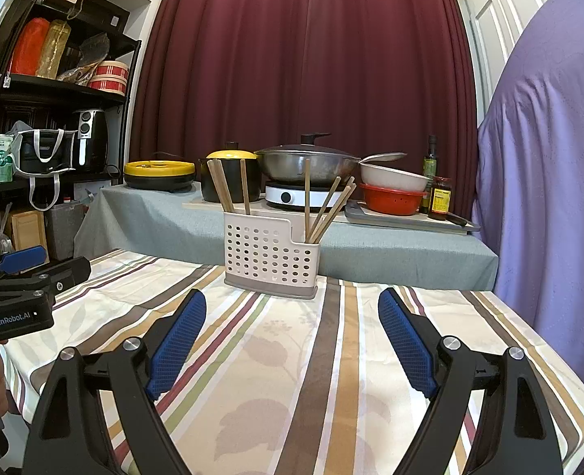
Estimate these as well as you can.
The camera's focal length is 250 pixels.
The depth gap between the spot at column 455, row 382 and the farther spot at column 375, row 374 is 207 millimetres.
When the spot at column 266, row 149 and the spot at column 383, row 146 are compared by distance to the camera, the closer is the spot at column 266, row 149.
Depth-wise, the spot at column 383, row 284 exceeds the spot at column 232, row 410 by 325 millimetres.
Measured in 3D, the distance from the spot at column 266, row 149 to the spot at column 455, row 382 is 712 millimetres.
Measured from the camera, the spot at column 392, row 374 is 258 millimetres away.
